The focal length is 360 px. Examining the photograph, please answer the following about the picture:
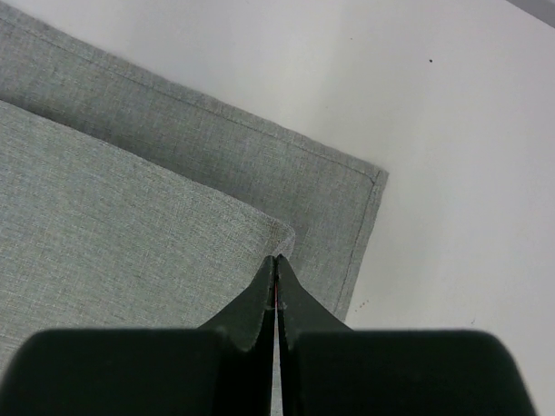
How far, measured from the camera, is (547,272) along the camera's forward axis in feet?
1.065

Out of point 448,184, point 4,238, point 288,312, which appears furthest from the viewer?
point 448,184

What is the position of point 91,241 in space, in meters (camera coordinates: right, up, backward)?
(-0.119, -0.021, -0.225)

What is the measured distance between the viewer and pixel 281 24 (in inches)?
9.98

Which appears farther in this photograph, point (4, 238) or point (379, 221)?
point (379, 221)

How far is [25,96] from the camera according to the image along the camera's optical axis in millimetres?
214

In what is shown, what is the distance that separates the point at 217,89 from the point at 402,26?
0.515 ft

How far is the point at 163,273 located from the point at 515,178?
30.4 cm

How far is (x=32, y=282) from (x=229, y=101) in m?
0.172

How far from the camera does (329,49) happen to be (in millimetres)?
263

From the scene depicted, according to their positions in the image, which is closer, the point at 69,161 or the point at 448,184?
the point at 69,161

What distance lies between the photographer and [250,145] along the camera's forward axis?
0.824 ft

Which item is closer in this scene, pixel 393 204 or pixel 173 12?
pixel 173 12

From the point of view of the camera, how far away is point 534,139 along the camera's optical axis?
316mm

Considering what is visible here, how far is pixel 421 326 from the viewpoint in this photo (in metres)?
0.292

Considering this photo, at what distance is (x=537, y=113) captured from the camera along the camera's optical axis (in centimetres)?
31.6

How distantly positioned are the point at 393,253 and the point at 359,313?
0.179 feet

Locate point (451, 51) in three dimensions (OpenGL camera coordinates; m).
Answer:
(0.144, 0.129, -0.291)

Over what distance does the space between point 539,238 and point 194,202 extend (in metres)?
0.308

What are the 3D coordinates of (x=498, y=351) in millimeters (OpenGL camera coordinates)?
(20, -13, -32)

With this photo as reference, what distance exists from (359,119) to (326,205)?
7.1 cm

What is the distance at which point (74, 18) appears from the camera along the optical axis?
22.0 centimetres

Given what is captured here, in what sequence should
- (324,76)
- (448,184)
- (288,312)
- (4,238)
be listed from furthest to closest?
1. (448,184)
2. (324,76)
3. (4,238)
4. (288,312)
